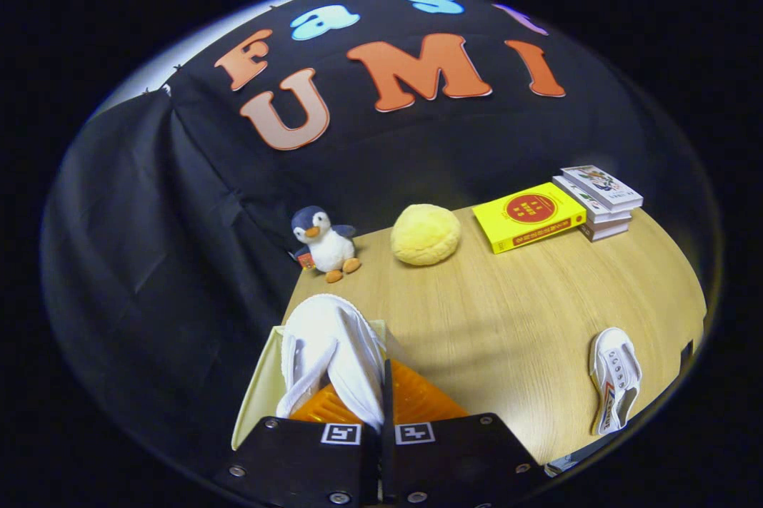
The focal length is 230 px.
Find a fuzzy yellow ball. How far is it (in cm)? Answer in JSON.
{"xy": [424, 234], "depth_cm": 47.9}
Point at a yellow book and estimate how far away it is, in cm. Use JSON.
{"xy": [529, 215], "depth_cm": 45.2}
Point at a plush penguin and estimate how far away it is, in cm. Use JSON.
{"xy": [326, 242], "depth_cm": 57.5}
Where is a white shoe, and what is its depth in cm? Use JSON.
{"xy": [331, 350], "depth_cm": 12.0}
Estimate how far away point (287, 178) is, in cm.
72.8
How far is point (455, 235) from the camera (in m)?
0.49
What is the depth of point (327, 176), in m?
0.71
